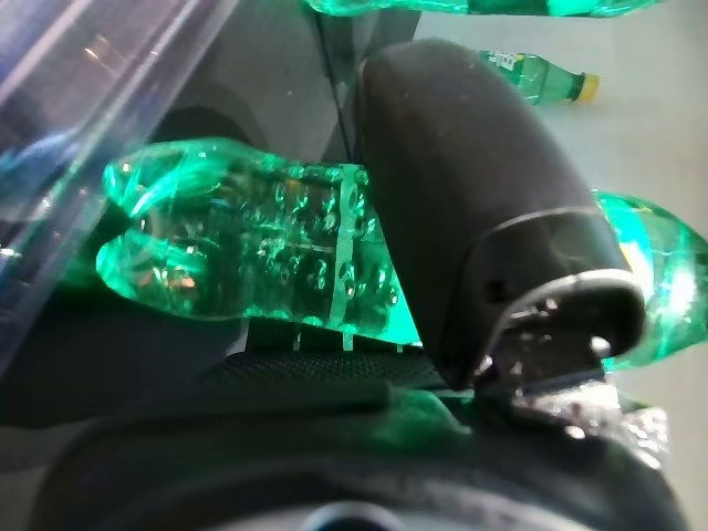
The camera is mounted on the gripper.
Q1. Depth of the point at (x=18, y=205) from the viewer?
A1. ~8.7 centimeters

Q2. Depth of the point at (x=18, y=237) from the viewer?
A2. ~8.8 centimeters

